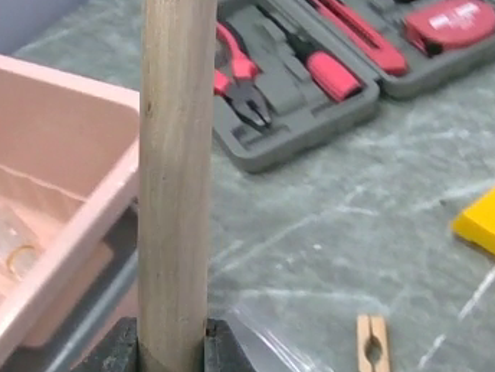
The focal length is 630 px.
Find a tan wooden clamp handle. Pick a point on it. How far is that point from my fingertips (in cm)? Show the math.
Where the fingertips would meet: pixel (172, 334), depth ≈ 14.9 cm
Tan wooden clamp handle: pixel (176, 157), depth ≈ 11.7 cm
Ahead = object depth - fingertip depth = 11.7 - 14.9 = -3.2 cm
Right of the fingertips ≈ 0.2 cm
Down from the fingertips ≈ -3.7 cm
Straight-line distance = √(ahead² + right² + down²) = √((-3.2)² + 0.2² + (-3.7)²) = 4.9 cm
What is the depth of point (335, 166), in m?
0.462
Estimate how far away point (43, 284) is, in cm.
26.8
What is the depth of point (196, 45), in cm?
11.4
